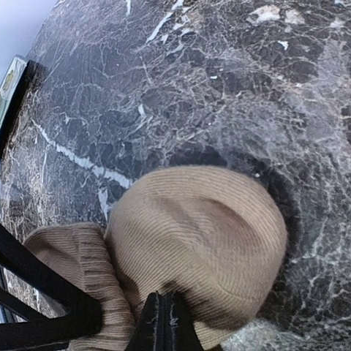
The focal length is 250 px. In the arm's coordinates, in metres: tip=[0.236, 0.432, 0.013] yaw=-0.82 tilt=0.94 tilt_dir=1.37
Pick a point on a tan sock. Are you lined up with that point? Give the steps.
Tan sock: pixel (199, 234)
Where the gripper would land if lowered vertically: (173, 300)
Gap right in the image ≈ 0.021 m
Gap up in the image ≈ 0.028 m
Image right, in the arm's axes = (cos(yaw), sin(yaw)) = (cos(-0.82), sin(-0.82)) = (0.682, -0.731)
Image up, in the arm's axes = (-sin(yaw), cos(yaw)) = (0.731, 0.682)
Move = gap right × image right + gap up × image up = 0.021 × (0.682, -0.731) + 0.028 × (0.731, 0.682) = (0.035, 0.004) m
Goal = tip + move = (0.236, 0.432) + (0.035, 0.004) = (0.271, 0.436) m
Distance to move = √(0.035² + 0.004²) = 0.035 m
Lined up (within 0.02 m)? 0.035 ≥ 0.02, so no
